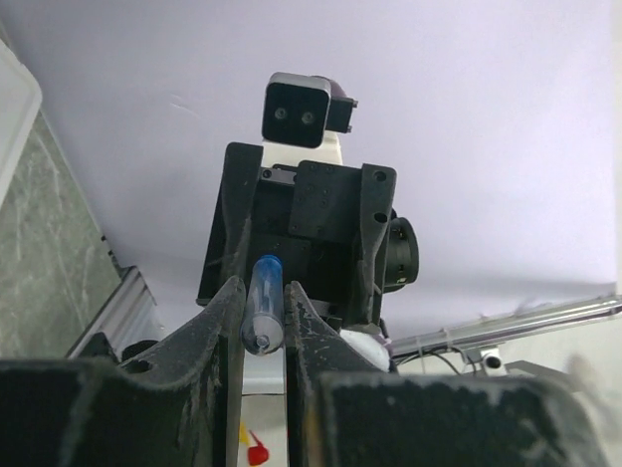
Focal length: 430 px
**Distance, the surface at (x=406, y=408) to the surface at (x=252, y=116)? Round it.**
70 centimetres.

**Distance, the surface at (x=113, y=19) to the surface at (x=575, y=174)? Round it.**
79 centimetres.

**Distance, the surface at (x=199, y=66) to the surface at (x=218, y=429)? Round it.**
67 centimetres.

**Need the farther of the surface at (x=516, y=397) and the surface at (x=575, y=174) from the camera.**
The surface at (x=575, y=174).

